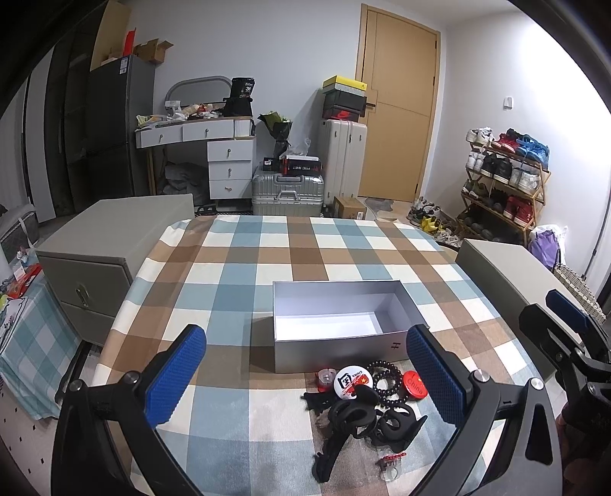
<question>How much farther off is point x=419, y=129 than point x=284, y=220? I need it in metres. A rough figure will do.</question>
<answer>From the viewpoint, point x=419, y=129 is farther than point x=284, y=220 by approximately 1.3 metres.</answer>
<question>What's the depth of point x=261, y=214 in this frame? I need it in metres. A rough figure will do.</question>
<answer>In camera coordinates, point x=261, y=214 has a depth of 1.5 metres.</answer>
<question>I want to know how far point x=261, y=214 is from point x=241, y=144. I need it in metres. A rough figure will do.</question>
<answer>The real-world distance between point x=261, y=214 and point x=241, y=144 is approximately 0.5 metres.</answer>
<question>If I'm looking through this camera, how far away is point x=395, y=144? I need it in metres. A rough figure will do.</question>
<answer>From the viewpoint of this photo, point x=395, y=144 is 2.0 metres away.</answer>
<question>How far is point x=129, y=302 from me, looking through this camera? I need it in metres. A rough figure will do.</question>
<answer>The distance from the camera to point x=129, y=302 is 0.3 metres.</answer>
<question>Distance from point x=284, y=220 to point x=395, y=144? I need it in metres. A rough figure will do.</question>
<answer>Point x=395, y=144 and point x=284, y=220 sit about 2.0 metres from each other.</answer>
<question>Camera distance of point x=477, y=273? I need it in metres. A rough figure will do.</question>
<answer>From the lens, point x=477, y=273 is about 0.5 metres away.</answer>
